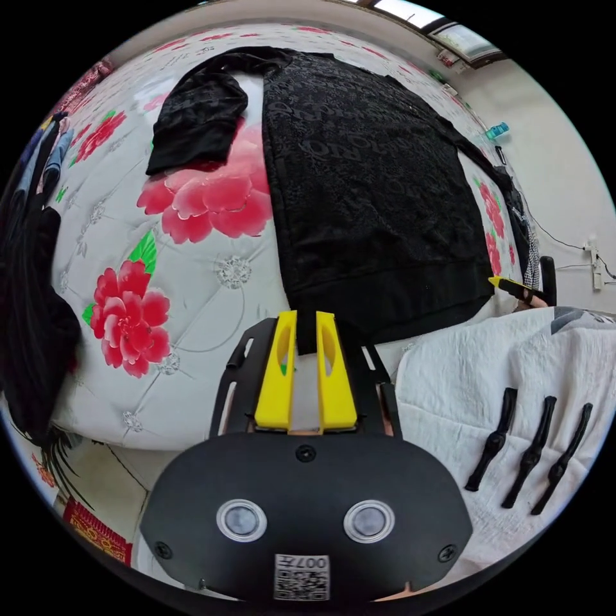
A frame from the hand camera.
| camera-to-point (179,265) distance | 14cm |
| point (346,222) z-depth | 18cm |
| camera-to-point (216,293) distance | 16cm |
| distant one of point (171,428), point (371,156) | point (371,156) |
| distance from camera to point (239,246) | 16cm |
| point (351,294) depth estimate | 19cm |
